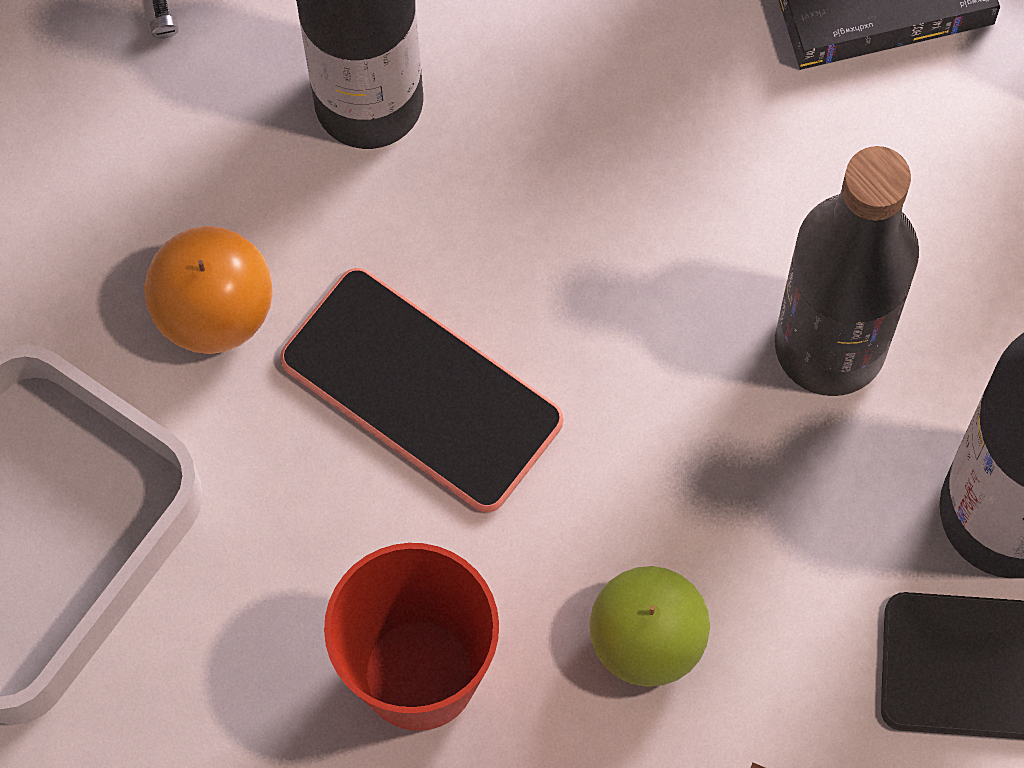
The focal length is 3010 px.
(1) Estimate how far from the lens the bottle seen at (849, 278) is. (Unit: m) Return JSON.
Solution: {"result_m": 1.44}
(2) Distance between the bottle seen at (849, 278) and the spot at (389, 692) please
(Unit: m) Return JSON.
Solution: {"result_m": 0.32}
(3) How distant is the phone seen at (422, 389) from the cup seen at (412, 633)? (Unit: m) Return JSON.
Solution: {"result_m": 0.13}
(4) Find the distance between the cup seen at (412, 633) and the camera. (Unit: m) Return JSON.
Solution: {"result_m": 1.55}
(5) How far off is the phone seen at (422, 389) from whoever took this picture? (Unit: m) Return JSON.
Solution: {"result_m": 1.58}
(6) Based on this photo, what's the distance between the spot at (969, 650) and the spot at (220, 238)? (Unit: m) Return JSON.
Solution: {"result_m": 0.44}
